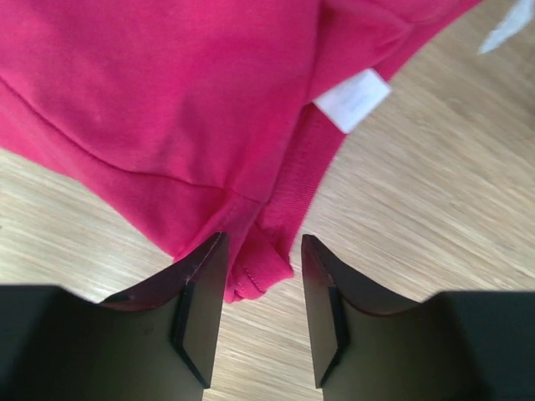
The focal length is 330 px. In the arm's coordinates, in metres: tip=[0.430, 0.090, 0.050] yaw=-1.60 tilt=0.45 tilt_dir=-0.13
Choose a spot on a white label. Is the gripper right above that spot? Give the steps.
White label: pixel (519, 16)
Where the gripper would land: (261, 215)
Error right in the picture ≈ 0.112 m
Error up in the picture ≈ 0.093 m
Picture right, in the arm's axes = (cos(yaw), sin(yaw)) = (cos(-1.60), sin(-1.60)) = (-0.029, -1.000)
Picture up, in the arm's axes = (-sin(yaw), cos(yaw)) = (1.000, -0.029)
Move = error right × picture right + error up × picture up = 0.112 × (-0.029, -1.000) + 0.093 × (1.000, -0.029) = (0.090, -0.115) m
New position = tip + move = (0.430, 0.090) + (0.090, -0.115) = (0.520, -0.025) m
Distance to move = √(0.090² + (-0.115)²) = 0.146 m
Lined up (within 0.02 m)? 0.146 ≥ 0.02, so no
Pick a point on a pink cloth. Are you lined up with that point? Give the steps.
Pink cloth: pixel (171, 104)
Where the gripper would land: (261, 215)
Error right in the picture ≈ -0.040 m
Error up in the picture ≈ 0.056 m
Picture right, in the arm's axes = (cos(yaw), sin(yaw)) = (cos(-1.60), sin(-1.60)) = (-0.029, -1.000)
Picture up, in the arm's axes = (-sin(yaw), cos(yaw)) = (1.000, -0.029)
Move = error right × picture right + error up × picture up = -0.040 × (-0.029, -1.000) + 0.056 × (1.000, -0.029) = (0.057, 0.038) m
New position = tip + move = (0.430, 0.090) + (0.057, 0.038) = (0.487, 0.128) m
Distance to move = √(0.057² + 0.038²) = 0.069 m
Lined up (within 0.02 m)? 0.069 ≥ 0.02, so no
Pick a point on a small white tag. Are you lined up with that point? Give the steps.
Small white tag: pixel (346, 104)
Where the gripper would land: (261, 215)
Error right in the picture ≈ 0.036 m
Error up in the picture ≈ 0.058 m
Picture right, in the arm's axes = (cos(yaw), sin(yaw)) = (cos(-1.60), sin(-1.60)) = (-0.029, -1.000)
Picture up, in the arm's axes = (-sin(yaw), cos(yaw)) = (1.000, -0.029)
Move = error right × picture right + error up × picture up = 0.036 × (-0.029, -1.000) + 0.058 × (1.000, -0.029) = (0.057, -0.038) m
New position = tip + move = (0.430, 0.090) + (0.057, -0.038) = (0.487, 0.052) m
Distance to move = √(0.057² + (-0.038)²) = 0.069 m
Lined up (within 0.02 m)? 0.069 ≥ 0.02, so no
